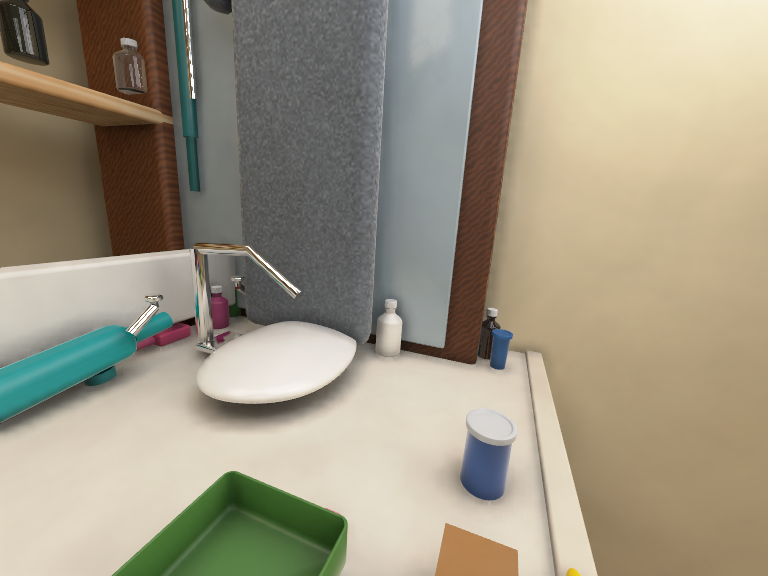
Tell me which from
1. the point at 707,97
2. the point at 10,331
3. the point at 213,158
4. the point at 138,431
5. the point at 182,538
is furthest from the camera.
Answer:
the point at 213,158

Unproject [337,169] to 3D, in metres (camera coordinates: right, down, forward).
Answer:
(-0.099, -0.253, 0.680)

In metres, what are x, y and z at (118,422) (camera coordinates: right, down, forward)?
(-0.429, 0.217, 0.514)

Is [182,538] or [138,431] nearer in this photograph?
[182,538]

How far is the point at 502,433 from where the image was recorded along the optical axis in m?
0.40

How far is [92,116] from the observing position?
0.87 m

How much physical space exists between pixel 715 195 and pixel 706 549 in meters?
0.88

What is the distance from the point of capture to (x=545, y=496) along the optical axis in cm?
41.9

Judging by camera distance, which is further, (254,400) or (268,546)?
(254,400)

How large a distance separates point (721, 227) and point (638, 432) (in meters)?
0.52

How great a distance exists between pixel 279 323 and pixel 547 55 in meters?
0.88

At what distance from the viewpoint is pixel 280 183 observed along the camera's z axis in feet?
2.42

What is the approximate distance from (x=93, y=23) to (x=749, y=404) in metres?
1.97

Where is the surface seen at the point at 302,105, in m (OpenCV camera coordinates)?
(-0.174, -0.389, 0.679)

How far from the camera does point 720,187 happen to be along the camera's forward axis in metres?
0.66

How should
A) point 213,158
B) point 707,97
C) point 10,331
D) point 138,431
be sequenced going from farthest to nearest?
1. point 213,158
2. point 707,97
3. point 10,331
4. point 138,431

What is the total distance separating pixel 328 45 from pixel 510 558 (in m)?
0.83

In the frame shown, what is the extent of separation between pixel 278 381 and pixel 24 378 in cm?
38.7

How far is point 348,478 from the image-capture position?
434 mm

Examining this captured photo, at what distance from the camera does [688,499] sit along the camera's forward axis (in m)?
0.80

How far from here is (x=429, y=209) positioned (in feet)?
2.42

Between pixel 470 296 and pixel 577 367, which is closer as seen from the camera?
pixel 470 296

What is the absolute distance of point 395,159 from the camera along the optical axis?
74.1 centimetres
